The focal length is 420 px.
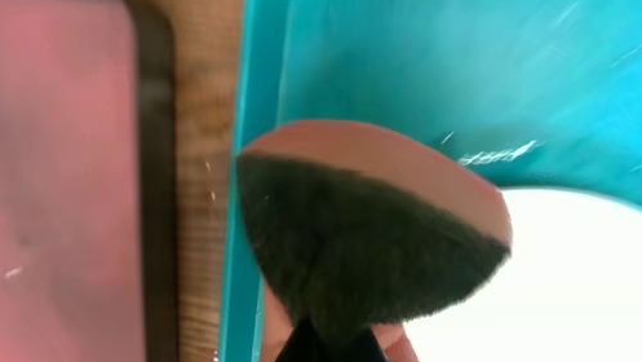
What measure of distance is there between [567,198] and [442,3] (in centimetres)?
9.8

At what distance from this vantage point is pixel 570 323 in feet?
0.619

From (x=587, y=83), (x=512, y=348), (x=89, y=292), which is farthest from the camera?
(x=89, y=292)

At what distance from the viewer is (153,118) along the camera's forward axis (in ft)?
0.648

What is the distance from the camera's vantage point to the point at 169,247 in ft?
0.702

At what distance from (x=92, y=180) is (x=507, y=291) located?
0.208 metres

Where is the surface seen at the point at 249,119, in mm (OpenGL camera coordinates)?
(-30, 26, -182)

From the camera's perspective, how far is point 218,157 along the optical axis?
0.201m

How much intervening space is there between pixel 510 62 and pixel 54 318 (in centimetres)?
27.0

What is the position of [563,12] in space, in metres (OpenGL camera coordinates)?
(0.094, 0.066, -0.160)

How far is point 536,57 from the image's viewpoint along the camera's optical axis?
16.6cm

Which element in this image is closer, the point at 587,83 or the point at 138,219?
the point at 587,83

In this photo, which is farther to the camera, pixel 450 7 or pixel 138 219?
pixel 138 219

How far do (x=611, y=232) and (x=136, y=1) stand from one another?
0.230 m

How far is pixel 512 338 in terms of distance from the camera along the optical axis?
196mm

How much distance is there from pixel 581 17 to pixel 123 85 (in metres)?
0.197

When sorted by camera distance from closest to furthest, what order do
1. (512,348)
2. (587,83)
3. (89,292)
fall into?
(587,83) < (512,348) < (89,292)

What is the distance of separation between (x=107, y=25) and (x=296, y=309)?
168 millimetres

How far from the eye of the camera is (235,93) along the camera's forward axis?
19.2cm

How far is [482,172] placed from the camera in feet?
0.592

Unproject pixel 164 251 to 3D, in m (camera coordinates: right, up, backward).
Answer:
(-0.079, -0.036, -0.215)

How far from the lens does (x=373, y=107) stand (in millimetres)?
182

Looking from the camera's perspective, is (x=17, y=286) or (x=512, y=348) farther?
(x=17, y=286)
